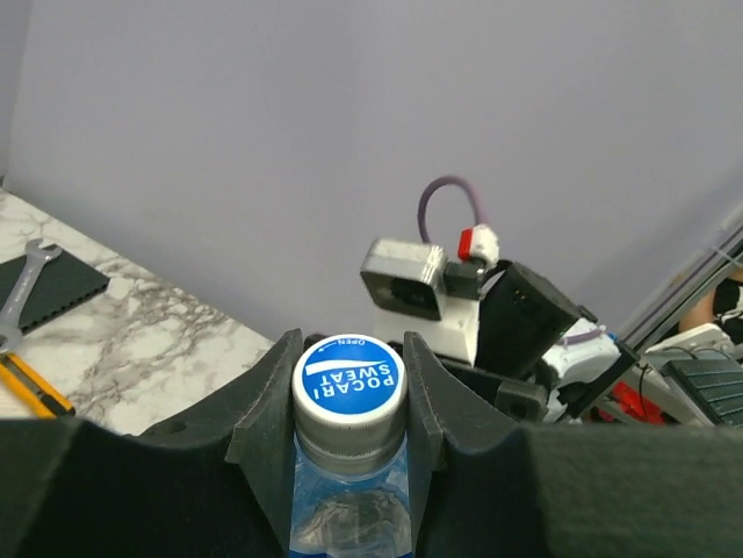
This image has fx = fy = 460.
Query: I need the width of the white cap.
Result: 3 cm
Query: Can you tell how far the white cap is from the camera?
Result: 11 cm
